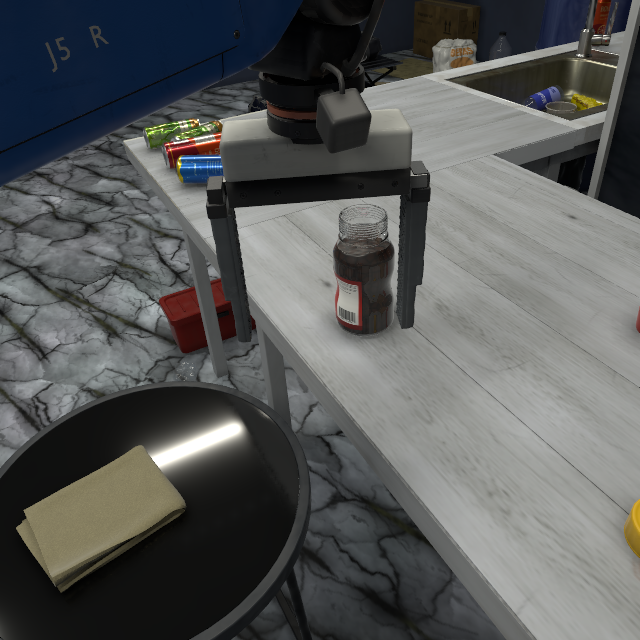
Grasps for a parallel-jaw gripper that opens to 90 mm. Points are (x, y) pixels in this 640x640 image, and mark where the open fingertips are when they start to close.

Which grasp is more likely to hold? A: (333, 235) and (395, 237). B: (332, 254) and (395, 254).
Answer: A

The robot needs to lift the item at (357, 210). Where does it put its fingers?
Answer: [[330, 240], [397, 238]]

